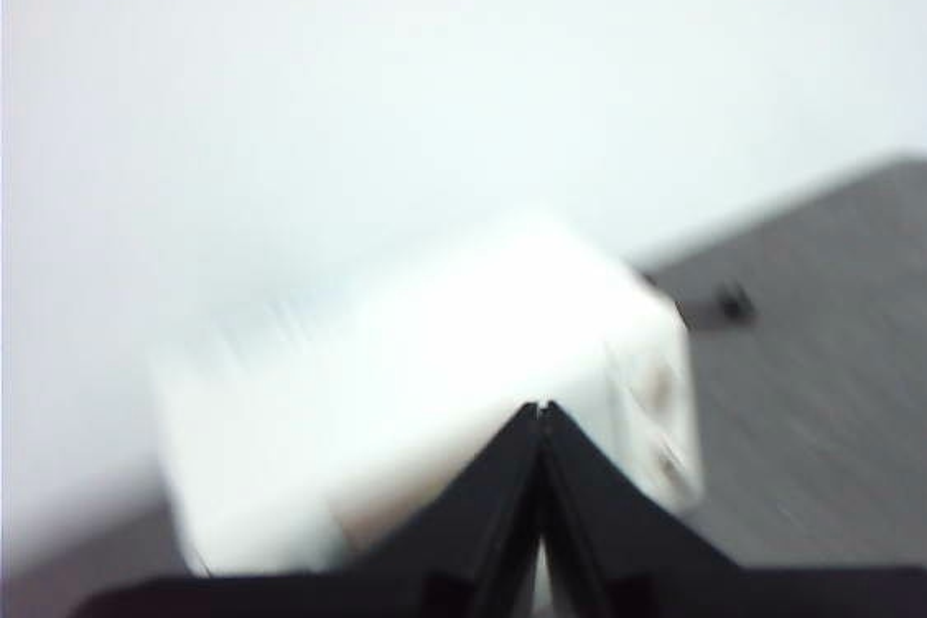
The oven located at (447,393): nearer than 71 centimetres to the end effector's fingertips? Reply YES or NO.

YES

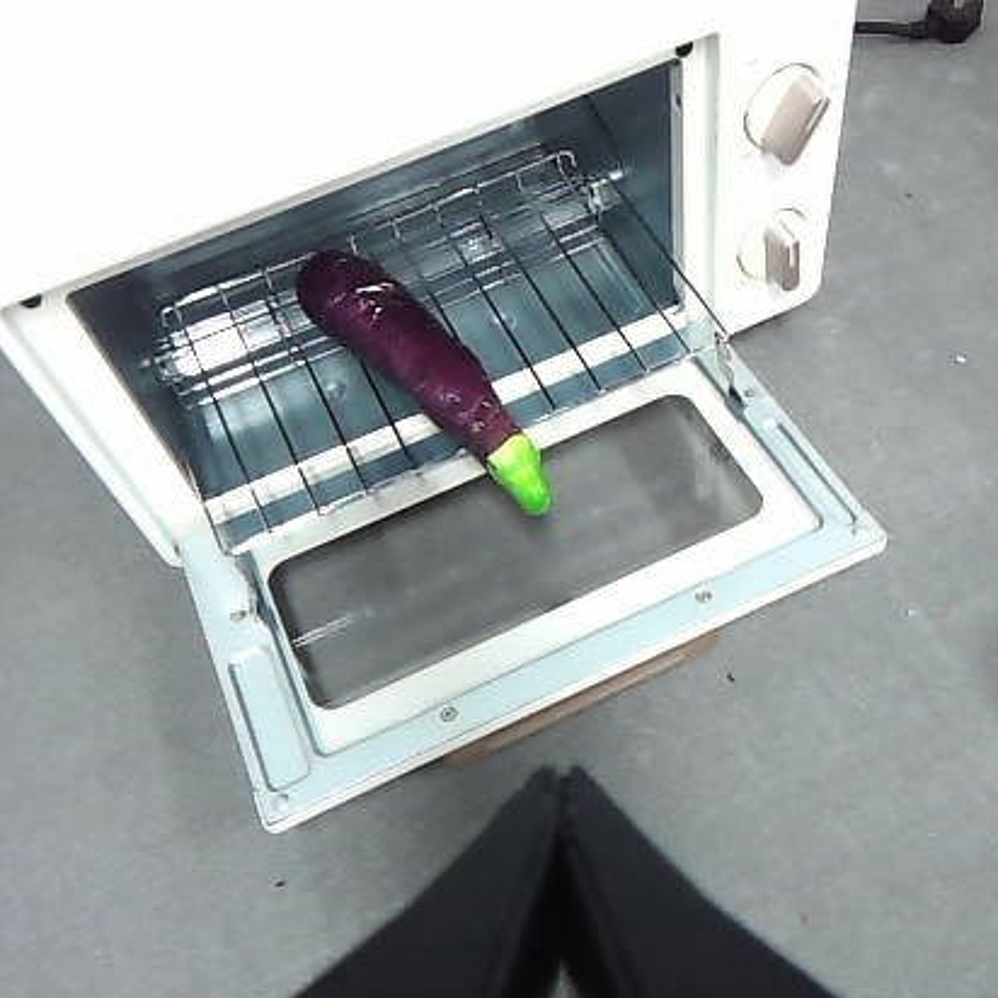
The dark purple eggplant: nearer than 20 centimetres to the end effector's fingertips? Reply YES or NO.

NO

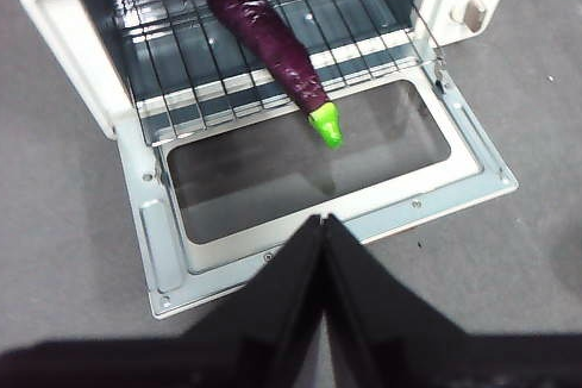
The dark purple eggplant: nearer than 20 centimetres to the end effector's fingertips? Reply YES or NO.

NO

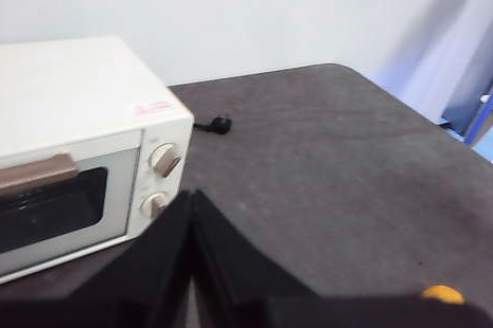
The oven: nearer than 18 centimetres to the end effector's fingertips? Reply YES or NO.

NO

